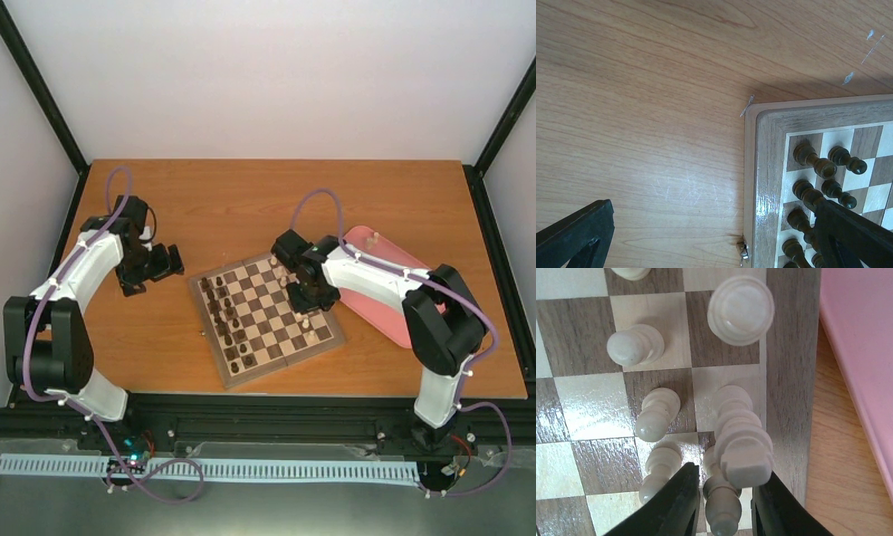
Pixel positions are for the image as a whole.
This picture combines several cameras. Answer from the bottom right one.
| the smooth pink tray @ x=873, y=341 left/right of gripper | right |
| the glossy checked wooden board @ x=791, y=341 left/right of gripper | right |
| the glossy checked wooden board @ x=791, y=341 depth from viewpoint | 10 centimetres |
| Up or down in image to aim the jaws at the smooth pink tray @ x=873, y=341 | up |
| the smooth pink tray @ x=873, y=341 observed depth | 12 centimetres |
